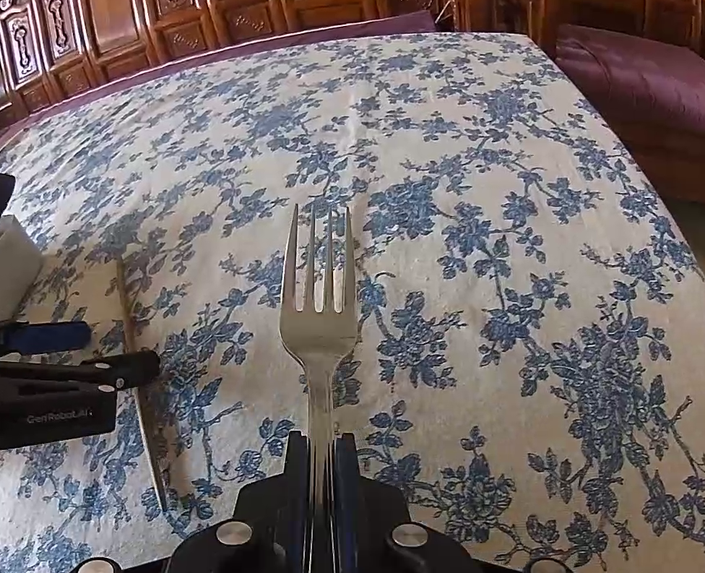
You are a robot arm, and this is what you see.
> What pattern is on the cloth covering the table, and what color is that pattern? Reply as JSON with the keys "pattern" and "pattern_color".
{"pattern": "floral", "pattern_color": "blue"}
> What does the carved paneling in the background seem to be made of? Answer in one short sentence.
It seems to be made of polished brown wood.
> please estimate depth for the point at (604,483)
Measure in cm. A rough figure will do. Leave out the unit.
16
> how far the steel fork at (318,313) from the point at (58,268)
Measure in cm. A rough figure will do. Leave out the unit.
29
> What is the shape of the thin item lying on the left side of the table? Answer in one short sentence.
It is a long, straight, slender stick.
